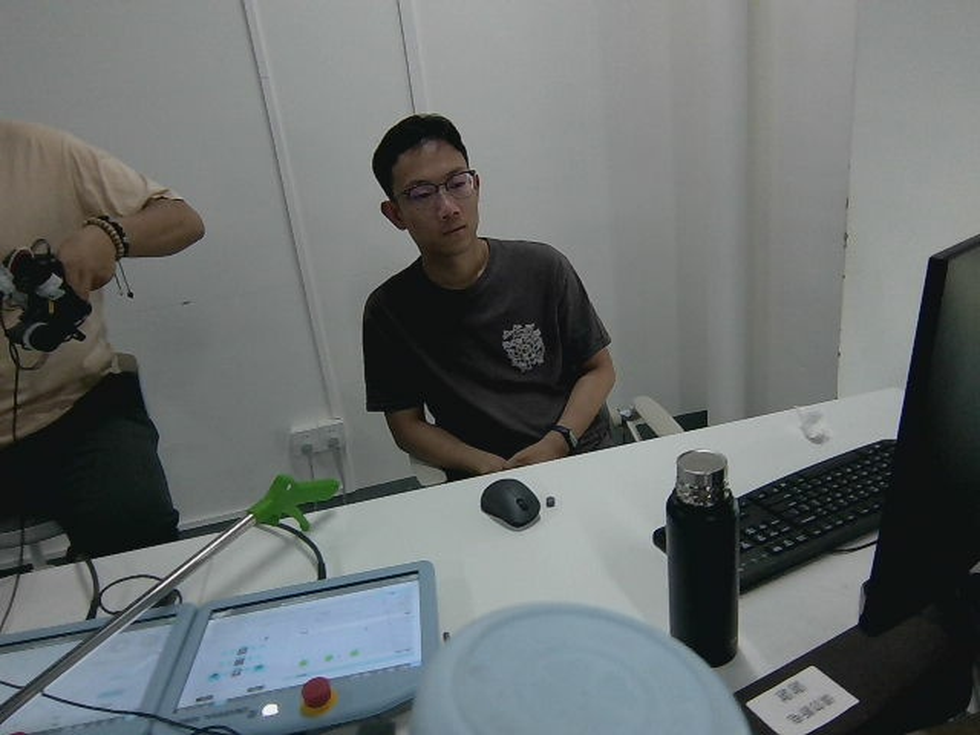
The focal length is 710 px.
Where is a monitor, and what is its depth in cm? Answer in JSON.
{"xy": [359, 631], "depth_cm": 81.3}
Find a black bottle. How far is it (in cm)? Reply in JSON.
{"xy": [702, 512], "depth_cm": 68.0}
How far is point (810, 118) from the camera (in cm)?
182.0
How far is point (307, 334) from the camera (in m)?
2.259
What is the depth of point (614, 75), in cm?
222.8
